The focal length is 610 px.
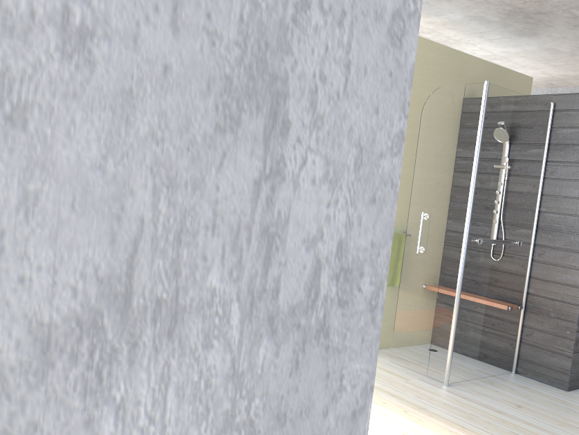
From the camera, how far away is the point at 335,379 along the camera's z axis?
278 millimetres

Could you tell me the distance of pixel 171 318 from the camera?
0.73ft

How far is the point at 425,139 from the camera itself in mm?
4440

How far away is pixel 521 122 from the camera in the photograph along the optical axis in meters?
4.33

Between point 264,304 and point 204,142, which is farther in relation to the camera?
point 264,304

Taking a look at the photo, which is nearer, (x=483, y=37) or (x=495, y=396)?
(x=495, y=396)

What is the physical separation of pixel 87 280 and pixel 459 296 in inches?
163

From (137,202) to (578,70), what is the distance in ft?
23.2

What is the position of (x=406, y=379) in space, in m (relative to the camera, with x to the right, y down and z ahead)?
(0.82, 1.13, 4.23)

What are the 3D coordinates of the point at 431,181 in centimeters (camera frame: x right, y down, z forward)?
(101, -25, 437)

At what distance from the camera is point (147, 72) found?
0.21m

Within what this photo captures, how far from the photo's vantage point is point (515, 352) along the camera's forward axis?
463cm

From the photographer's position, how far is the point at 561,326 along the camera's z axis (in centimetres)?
441

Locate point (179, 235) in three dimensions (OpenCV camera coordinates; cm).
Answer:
(-4, 1, 22)

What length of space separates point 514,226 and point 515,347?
3.12 ft

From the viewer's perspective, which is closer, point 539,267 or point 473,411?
point 473,411

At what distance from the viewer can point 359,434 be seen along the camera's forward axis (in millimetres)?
292

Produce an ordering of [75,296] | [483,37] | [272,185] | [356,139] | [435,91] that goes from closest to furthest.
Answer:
1. [75,296]
2. [272,185]
3. [356,139]
4. [435,91]
5. [483,37]

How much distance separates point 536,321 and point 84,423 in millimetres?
4823

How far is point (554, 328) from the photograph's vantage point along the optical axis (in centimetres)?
445

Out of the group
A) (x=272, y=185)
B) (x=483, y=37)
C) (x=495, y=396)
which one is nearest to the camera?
(x=272, y=185)

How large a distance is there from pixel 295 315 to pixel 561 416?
4114 millimetres

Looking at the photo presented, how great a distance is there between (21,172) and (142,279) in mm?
54
